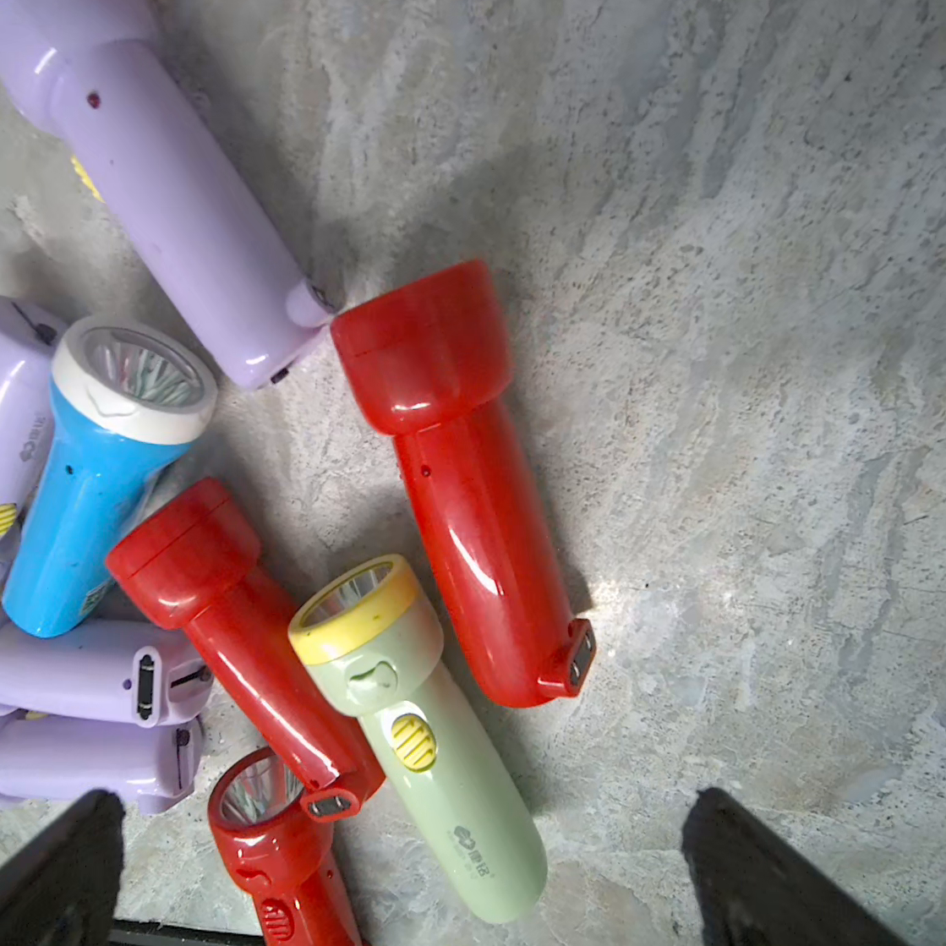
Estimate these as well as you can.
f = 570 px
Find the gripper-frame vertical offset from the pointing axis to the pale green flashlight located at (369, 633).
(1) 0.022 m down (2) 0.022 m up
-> (1) 0.022 m down
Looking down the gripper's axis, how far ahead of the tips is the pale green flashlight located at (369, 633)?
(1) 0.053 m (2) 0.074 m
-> (2) 0.074 m
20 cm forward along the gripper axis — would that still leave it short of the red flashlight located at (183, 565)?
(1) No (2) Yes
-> (1) No
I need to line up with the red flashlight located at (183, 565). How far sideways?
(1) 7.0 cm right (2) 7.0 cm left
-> (2) 7.0 cm left
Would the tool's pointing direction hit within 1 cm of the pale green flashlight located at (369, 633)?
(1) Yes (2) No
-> (2) No
